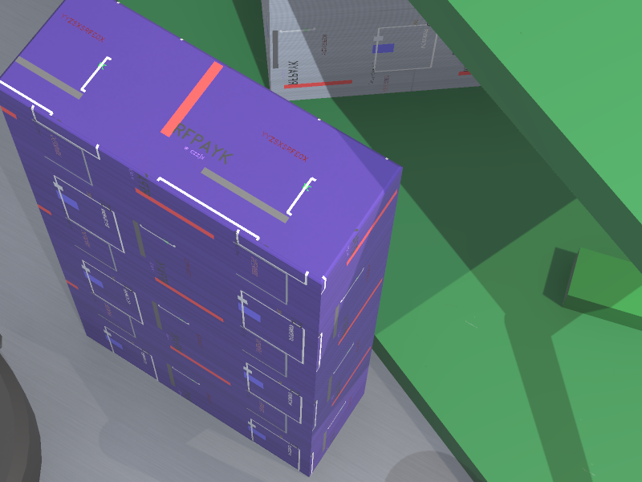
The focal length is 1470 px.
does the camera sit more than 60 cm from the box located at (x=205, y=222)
No
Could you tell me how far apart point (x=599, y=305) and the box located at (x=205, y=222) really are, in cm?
20.6
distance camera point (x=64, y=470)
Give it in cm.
51.7
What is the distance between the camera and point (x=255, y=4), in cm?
57.5
